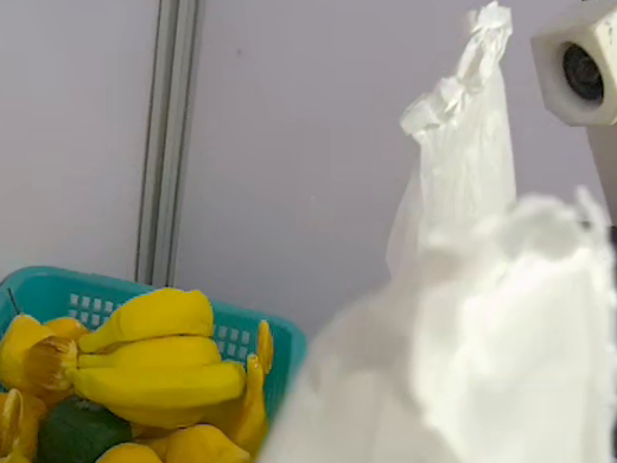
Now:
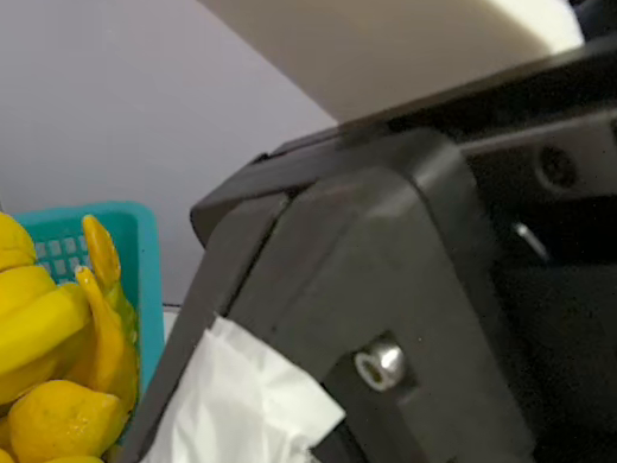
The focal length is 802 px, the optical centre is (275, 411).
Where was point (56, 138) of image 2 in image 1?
[240, 254]
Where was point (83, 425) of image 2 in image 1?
out of view
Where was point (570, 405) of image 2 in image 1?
moved
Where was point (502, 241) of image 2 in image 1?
moved
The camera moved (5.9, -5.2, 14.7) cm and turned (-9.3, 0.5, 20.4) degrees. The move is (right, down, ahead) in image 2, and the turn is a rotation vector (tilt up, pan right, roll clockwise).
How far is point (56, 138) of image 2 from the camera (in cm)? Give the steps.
In image 1: (240, 254)
Lens distortion: small, but non-square pixels can throw off triangulation
Depth: about 65.3 cm
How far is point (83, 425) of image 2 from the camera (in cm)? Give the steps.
In image 1: out of view, so can't triangulate
Depth: about 43.5 cm
